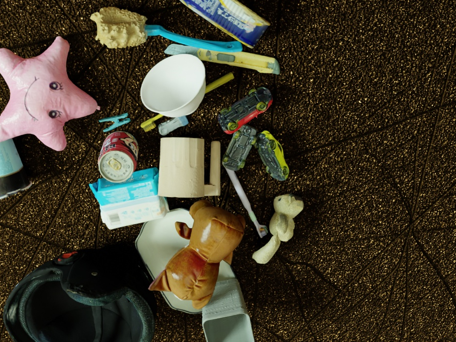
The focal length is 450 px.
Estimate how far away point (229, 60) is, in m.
0.777
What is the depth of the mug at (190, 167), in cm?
82.1
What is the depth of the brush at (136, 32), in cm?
74.5
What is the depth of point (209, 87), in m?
0.805
